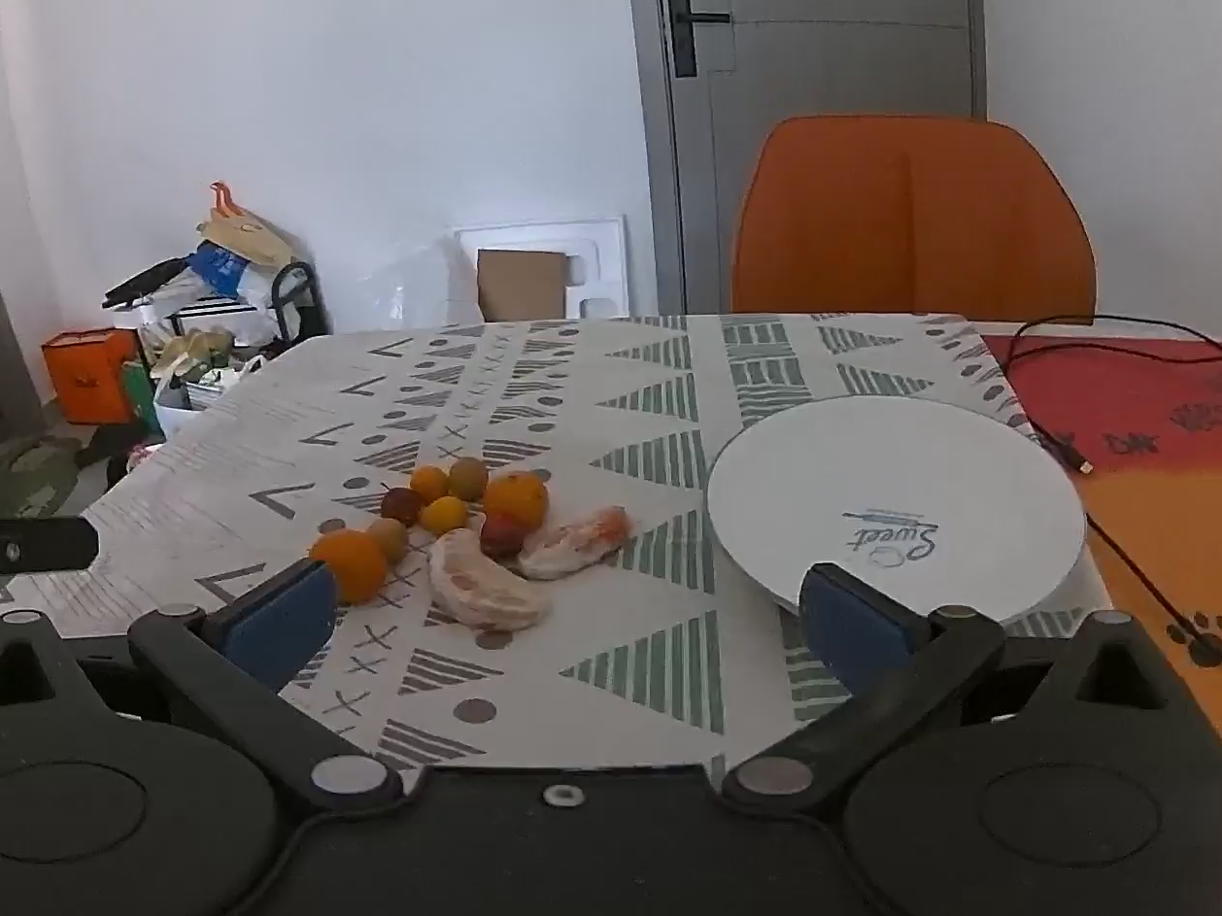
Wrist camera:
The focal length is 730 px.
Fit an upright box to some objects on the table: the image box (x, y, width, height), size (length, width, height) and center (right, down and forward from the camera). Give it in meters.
peeled pomelo segment: [429, 528, 123, 103]; [0.083, 0.045, 0.018]; [-0.073, 0.072, 0.393] m
peeled pomelo segment: [517, 506, 114, 74]; [0.064, 0.031, 0.017]; [-0.019, 0.052, 0.411] m

